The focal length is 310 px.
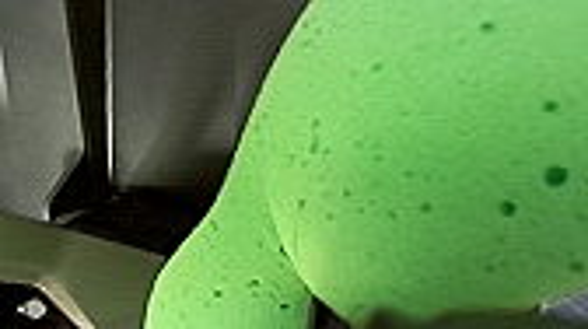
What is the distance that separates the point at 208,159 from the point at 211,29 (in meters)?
0.12

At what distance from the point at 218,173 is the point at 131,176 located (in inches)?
4.83

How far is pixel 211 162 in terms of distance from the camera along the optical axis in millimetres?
315

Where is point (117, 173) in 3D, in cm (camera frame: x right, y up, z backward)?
(-20.1, -0.7, -36.4)

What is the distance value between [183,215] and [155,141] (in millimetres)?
88

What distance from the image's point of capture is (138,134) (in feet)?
1.13

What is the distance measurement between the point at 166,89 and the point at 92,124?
3.91 inches

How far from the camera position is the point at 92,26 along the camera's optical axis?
323 millimetres

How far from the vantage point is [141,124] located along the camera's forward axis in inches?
13.39

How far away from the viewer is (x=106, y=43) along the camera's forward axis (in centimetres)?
33.6

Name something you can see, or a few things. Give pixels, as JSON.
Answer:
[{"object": "sponge", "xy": [411, 148]}]

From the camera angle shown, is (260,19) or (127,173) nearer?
(260,19)

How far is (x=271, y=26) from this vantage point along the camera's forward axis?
0.23 metres

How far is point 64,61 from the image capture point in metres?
0.32

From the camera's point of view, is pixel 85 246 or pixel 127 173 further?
pixel 127 173

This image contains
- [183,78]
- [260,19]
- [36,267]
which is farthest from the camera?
[183,78]

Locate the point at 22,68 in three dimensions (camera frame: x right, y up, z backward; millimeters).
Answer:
(-299, 113, -345)

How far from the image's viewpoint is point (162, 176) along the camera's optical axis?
34.3 centimetres
